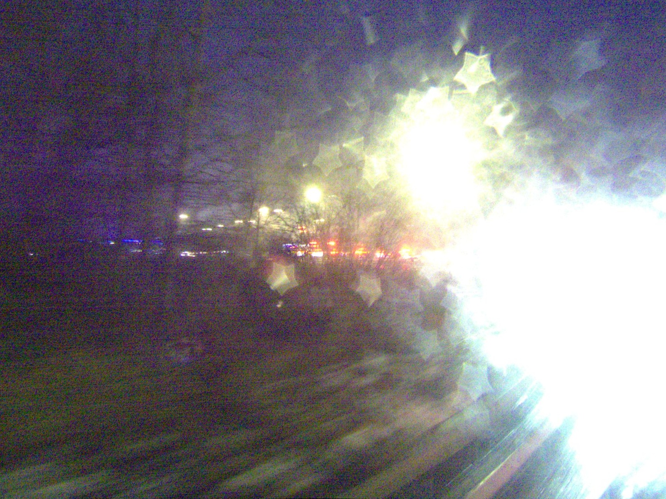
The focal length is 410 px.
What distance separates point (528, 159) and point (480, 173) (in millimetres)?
808

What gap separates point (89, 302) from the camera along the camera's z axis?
4659 millimetres

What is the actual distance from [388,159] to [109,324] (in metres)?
9.31

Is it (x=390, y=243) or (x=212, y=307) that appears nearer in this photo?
(x=212, y=307)

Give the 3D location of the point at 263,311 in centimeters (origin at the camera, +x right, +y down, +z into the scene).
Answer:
(-135, 116, 806)

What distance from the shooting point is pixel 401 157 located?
12.0m

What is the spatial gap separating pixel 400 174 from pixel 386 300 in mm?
6902

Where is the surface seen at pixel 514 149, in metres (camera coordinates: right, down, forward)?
(3.22, -1.70, 7.43)

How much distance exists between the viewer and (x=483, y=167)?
25.4 ft

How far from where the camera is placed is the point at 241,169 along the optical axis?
24.3ft

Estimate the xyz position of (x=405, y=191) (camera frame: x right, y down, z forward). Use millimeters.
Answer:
(1967, -1527, 11271)

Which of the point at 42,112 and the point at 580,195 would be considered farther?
the point at 580,195

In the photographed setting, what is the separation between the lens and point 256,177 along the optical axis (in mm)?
8159

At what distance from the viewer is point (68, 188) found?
5.41m

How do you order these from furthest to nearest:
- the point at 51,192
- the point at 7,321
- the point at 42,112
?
the point at 51,192, the point at 7,321, the point at 42,112

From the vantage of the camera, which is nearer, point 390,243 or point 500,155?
point 500,155

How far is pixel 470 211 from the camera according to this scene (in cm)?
7152

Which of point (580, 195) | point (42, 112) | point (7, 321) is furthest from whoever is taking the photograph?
point (580, 195)

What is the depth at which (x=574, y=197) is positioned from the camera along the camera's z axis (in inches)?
2107

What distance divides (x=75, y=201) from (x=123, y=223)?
2.52ft

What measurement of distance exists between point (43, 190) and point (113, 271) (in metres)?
1.31

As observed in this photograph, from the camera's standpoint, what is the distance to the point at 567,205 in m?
52.5

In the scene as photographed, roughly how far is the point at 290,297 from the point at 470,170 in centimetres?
415
